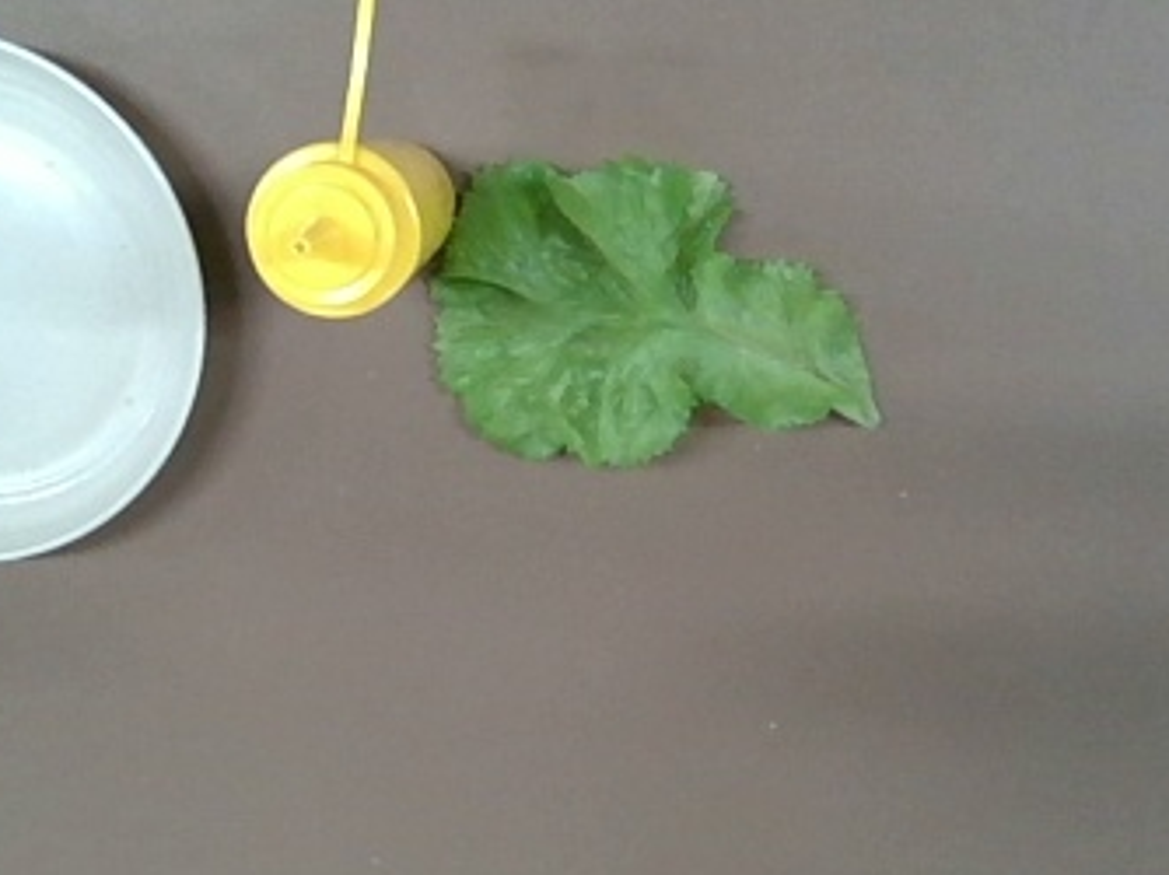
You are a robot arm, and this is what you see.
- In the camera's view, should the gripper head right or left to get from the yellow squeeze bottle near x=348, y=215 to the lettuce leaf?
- Right
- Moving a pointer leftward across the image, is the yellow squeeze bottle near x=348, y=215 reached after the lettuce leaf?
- Yes
